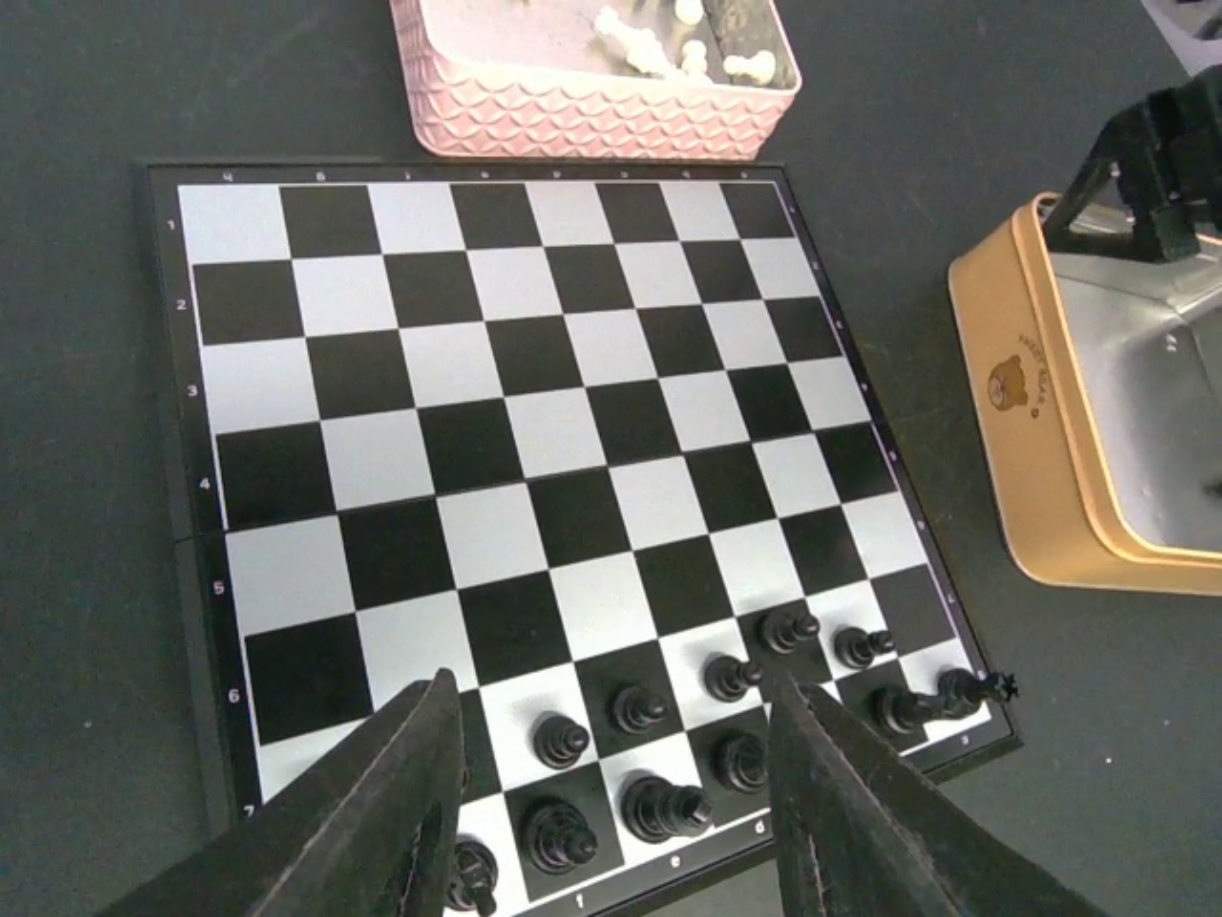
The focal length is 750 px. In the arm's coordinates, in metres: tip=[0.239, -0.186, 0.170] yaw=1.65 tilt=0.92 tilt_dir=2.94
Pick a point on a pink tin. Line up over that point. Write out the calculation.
Pink tin: at (510, 77)
Going straight down, the gripper lands at: (453, 766)
Offset right in the image: about -0.007 m, after correcting for the viewing angle (in raw pixels, the point is right of the landing spot)
Offset up in the image: about 0.246 m
Image right, in the arm's axes = (cos(yaw), sin(yaw)) = (cos(1.65), sin(1.65)) = (-0.079, 0.997)
Image up, in the arm's axes = (-sin(yaw), cos(yaw)) = (-0.997, -0.079)
Move = offset right * image right + offset up * image up = -0.007 * (-0.079, 0.997) + 0.246 * (-0.997, -0.079) = (-0.245, -0.026) m
New position = tip + move = (0.239, -0.186) + (-0.245, -0.026) = (-0.006, -0.212) m
Distance to move = sqrt((-0.245)^2 + (-0.026)^2) = 0.246 m
Lined up before moving (within 0.02 m)? 0.246 >= 0.02, so no
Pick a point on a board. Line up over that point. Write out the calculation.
Board: at (524, 428)
Going straight down, the gripper lands at: (453, 766)
Offset right in the image: about 0.014 m
Offset up in the image: about 0.113 m
Image right, in the arm's axes = (cos(yaw), sin(yaw)) = (cos(1.65), sin(1.65)) = (-0.079, 0.997)
Image up, in the arm's axes = (-sin(yaw), cos(yaw)) = (-0.997, -0.079)
Move = offset right * image right + offset up * image up = 0.014 * (-0.079, 0.997) + 0.113 * (-0.997, -0.079) = (-0.114, 0.005) m
New position = tip + move = (0.239, -0.186) + (-0.114, 0.005) = (0.125, -0.181) m
Distance to move = sqrt((-0.114)^2 + 0.005^2) = 0.114 m
Lined up before moving (within 0.02 m)? 0.114 >= 0.02, so no
